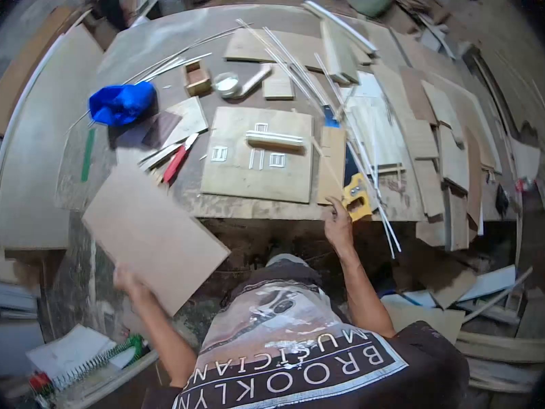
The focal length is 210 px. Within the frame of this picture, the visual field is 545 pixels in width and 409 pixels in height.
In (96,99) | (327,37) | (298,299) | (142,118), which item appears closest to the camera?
(298,299)

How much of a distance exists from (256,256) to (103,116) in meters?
1.186

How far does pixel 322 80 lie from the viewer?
68.6cm

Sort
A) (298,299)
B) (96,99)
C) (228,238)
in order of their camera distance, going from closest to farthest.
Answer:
(298,299) < (96,99) < (228,238)

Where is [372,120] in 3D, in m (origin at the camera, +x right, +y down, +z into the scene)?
(0.369, -0.308, 0.665)

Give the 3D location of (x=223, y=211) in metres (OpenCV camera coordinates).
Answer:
(-0.148, 0.020, 0.619)

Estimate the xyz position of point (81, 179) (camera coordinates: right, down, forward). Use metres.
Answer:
(-0.793, -0.110, 0.598)

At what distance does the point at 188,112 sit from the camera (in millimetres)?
652

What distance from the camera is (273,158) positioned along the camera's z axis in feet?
2.108

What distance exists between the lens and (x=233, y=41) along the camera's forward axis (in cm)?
69.3

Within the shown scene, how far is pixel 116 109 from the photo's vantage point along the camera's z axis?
50.0 centimetres

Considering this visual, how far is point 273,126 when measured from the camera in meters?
0.651

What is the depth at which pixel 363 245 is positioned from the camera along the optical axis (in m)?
1.434

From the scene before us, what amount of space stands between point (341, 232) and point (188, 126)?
22.97 inches

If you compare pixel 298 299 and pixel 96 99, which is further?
pixel 96 99

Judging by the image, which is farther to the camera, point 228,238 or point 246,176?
point 228,238

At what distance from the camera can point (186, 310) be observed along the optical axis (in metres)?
1.298

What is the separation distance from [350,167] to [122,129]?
856 mm

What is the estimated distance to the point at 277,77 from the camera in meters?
0.679

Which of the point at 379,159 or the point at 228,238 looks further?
the point at 228,238

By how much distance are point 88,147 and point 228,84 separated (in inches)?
26.18

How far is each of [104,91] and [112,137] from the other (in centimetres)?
20.5

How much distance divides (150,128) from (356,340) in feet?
2.704
